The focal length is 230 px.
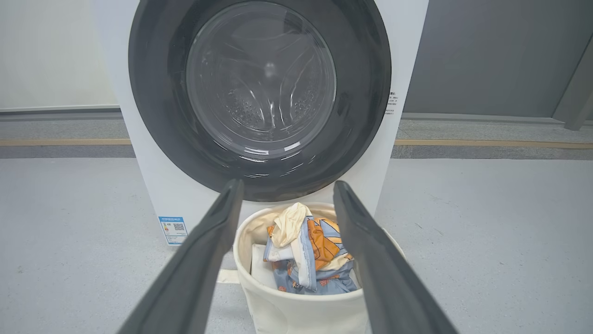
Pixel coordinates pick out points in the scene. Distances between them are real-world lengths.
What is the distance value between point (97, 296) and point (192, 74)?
2.141 ft

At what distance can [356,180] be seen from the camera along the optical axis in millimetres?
614

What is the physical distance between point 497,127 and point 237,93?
1.942 metres

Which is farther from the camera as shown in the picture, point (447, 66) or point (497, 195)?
point (447, 66)

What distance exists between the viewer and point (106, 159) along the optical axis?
1330 mm

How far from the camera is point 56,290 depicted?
605mm

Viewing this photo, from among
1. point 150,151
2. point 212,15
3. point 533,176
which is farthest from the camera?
point 533,176

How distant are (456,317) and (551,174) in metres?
1.376

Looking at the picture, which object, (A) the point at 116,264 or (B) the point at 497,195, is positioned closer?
(A) the point at 116,264

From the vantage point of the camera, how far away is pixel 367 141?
51.0cm

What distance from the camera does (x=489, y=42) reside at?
146.1 centimetres

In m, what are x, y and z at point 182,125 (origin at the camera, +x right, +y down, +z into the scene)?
(-0.259, -0.121, 0.506)

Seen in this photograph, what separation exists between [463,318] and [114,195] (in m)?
1.382

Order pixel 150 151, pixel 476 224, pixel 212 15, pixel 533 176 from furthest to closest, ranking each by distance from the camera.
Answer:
pixel 533 176 → pixel 476 224 → pixel 150 151 → pixel 212 15

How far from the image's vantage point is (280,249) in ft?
1.740

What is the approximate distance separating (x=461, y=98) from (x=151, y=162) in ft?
6.631

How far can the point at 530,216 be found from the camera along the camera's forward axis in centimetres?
95.9

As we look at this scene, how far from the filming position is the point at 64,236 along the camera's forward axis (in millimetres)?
783

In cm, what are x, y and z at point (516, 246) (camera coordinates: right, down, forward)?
(81.6, 24.9, 81.3)

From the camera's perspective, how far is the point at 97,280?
0.643m

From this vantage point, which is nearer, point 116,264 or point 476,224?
point 116,264

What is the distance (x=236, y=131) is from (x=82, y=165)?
1.289 meters

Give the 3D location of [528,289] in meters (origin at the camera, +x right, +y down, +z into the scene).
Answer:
(0.709, 0.339, 0.660)
